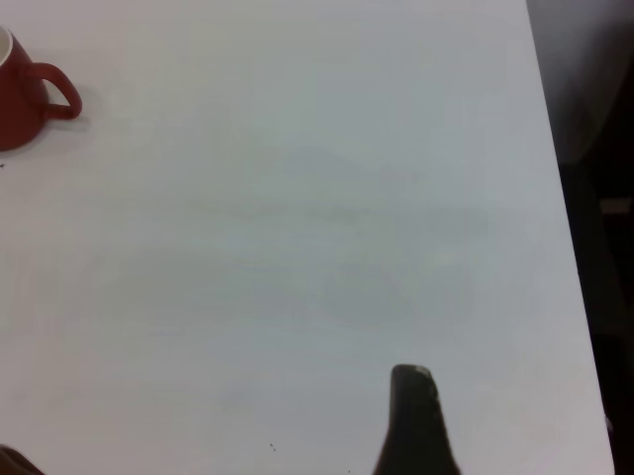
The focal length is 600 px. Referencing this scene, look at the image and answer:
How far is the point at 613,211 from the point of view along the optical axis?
98.8 cm

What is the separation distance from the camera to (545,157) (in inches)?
22.77

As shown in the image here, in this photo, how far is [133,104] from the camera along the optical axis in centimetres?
59.0

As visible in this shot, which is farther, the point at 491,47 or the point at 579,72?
the point at 579,72

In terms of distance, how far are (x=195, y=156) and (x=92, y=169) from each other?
0.304ft

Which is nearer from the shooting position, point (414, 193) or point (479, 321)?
point (479, 321)

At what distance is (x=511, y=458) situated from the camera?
0.447 meters

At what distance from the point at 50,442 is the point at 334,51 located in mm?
449

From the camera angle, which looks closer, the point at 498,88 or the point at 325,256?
the point at 325,256

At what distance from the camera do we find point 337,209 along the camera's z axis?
1.780ft

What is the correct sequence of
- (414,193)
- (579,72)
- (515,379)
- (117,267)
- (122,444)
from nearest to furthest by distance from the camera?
(122,444), (515,379), (117,267), (414,193), (579,72)

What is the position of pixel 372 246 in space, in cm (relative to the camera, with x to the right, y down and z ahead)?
(5.4, 0.4, 52.6)

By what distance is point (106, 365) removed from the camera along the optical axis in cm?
46.8

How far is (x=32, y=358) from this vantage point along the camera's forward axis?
1.537 feet

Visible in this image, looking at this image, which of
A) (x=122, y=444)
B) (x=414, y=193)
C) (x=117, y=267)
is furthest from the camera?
(x=414, y=193)

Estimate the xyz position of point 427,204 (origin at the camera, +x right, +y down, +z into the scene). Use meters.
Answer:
(0.105, -0.035, 0.549)

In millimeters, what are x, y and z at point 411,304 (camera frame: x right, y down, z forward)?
(83, 51, 502)

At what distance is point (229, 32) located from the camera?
2.101ft

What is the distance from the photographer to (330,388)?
0.466 meters

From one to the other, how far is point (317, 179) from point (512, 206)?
0.179 m

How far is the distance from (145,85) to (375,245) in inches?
11.12

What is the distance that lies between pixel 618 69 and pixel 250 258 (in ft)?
2.404

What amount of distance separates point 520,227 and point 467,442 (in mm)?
199
